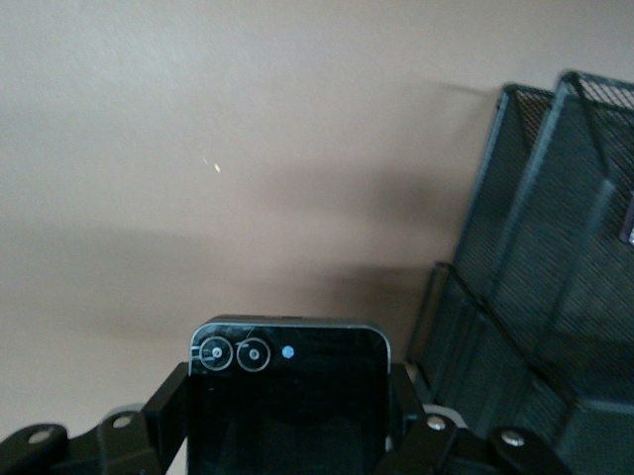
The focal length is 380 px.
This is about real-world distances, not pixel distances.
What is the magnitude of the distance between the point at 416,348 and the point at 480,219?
0.400 feet

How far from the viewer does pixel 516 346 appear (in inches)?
7.68

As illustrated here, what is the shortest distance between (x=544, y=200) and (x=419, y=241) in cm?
10.9

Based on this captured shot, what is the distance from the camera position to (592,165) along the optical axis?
17.1 cm

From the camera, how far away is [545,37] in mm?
256

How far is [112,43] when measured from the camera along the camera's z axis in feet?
0.81

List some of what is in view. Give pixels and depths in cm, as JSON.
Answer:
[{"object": "small black squarish folded phone", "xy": [286, 385], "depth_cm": 13.7}]

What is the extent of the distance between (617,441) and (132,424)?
21.9 cm

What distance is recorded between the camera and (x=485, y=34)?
25.4 cm

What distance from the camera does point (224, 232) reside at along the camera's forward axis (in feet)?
0.94

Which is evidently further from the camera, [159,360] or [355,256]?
[159,360]

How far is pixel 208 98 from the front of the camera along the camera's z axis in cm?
26.0

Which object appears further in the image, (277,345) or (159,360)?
(159,360)

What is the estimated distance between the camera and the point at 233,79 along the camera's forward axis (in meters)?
0.26

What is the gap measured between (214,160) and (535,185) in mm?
204

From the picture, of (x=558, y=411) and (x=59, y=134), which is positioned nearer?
(x=558, y=411)

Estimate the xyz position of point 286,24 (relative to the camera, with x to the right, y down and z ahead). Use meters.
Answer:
(-0.021, -0.140, 0.249)

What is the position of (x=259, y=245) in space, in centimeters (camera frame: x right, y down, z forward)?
(-4.6, 0.5, 29.2)
